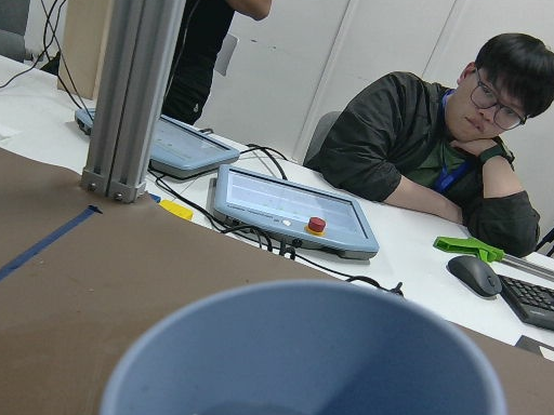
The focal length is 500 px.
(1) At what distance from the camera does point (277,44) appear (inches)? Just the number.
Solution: 92.5
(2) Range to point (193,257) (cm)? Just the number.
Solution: 51.6
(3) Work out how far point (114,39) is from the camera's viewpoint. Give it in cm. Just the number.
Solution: 49.6
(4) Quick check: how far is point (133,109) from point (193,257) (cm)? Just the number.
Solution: 16.7
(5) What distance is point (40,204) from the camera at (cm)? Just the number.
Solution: 51.0
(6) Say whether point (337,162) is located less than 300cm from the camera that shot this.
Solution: yes
